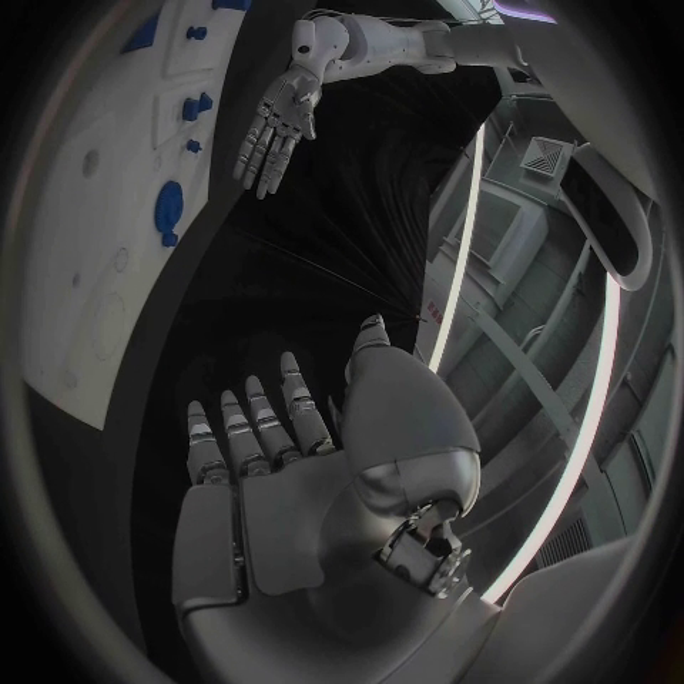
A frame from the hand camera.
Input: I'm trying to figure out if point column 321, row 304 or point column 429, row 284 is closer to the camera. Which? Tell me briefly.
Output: Pretty sure it's point column 321, row 304.
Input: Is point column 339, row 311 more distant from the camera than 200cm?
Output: no
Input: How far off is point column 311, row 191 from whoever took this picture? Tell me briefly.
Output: Depth: 76.5cm.
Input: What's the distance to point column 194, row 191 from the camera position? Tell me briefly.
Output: That's 25.4cm.
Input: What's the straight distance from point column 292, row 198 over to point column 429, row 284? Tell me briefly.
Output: The distance is about 244.3cm.
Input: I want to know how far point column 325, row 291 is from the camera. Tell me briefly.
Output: Roughly 93.1cm from the viewpoint.
